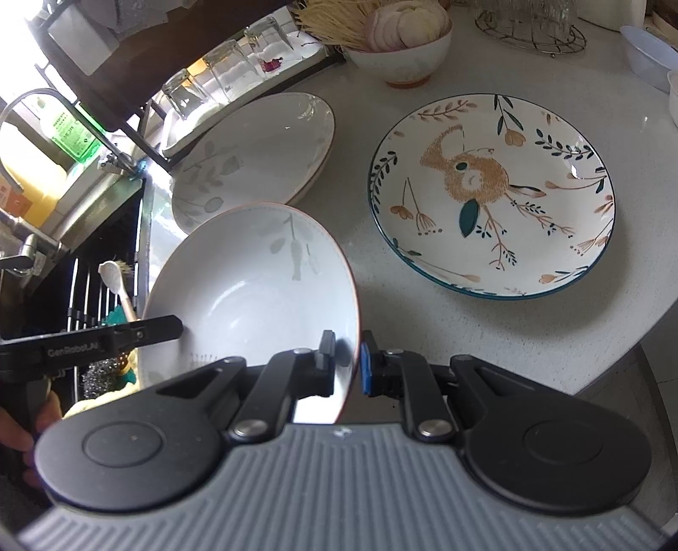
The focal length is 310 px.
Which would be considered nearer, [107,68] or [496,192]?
[496,192]

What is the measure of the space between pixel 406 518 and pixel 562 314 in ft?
0.619

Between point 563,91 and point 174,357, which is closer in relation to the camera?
point 174,357

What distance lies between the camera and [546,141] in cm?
20.4

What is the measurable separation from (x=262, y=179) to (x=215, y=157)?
0.266 ft

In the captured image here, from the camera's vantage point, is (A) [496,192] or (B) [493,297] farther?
(A) [496,192]

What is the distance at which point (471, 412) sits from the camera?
0.065 meters

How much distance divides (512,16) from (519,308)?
1.177ft

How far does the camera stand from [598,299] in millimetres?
160

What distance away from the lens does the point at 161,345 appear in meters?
0.189

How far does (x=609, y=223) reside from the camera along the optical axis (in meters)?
0.147

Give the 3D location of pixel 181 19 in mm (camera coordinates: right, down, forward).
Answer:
(-205, -302, 268)

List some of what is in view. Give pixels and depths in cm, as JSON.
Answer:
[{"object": "white deep plate", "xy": [250, 288], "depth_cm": 20.2}, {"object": "bird-patterned plate", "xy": [491, 195], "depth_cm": 21.0}]

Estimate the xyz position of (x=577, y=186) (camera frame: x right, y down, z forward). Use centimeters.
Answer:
(17.4, -5.4, 18.1)

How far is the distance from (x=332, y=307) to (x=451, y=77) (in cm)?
28.7

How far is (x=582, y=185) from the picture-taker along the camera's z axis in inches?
7.01

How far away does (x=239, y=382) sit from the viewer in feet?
0.257

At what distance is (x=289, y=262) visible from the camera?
188 mm
